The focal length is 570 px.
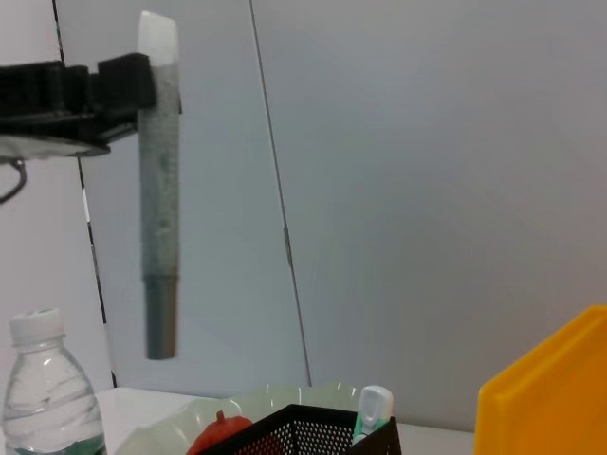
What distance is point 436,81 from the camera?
20.28 inches

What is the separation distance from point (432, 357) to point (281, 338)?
0.642 feet

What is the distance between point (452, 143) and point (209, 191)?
333 millimetres

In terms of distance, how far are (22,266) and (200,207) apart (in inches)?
11.91

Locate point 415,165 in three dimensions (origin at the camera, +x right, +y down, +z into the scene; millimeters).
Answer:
(99, -59, 538)

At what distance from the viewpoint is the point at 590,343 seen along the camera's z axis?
1.142 ft

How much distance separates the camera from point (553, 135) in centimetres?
45.9

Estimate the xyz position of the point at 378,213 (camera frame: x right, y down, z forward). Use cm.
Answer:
(6.8, -1.5, 56.9)

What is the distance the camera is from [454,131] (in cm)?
51.0

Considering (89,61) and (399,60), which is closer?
(399,60)

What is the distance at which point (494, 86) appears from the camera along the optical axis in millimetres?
484

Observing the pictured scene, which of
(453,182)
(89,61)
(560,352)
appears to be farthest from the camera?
(89,61)

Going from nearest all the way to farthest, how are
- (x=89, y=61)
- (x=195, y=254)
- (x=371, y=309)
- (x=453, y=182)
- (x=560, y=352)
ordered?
(x=560, y=352) < (x=453, y=182) < (x=371, y=309) < (x=195, y=254) < (x=89, y=61)

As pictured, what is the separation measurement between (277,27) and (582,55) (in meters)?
0.32

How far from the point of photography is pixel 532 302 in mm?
485

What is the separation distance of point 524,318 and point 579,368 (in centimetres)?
16.5

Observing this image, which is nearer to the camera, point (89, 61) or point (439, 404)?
point (439, 404)

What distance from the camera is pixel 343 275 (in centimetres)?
60.6

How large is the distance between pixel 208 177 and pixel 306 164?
0.529 feet

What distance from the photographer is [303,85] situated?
61.0 cm

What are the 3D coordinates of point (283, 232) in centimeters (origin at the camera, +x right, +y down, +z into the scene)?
(-3.1, 0.5, 65.4)

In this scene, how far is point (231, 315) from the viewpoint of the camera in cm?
72.5

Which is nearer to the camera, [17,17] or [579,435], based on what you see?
[579,435]
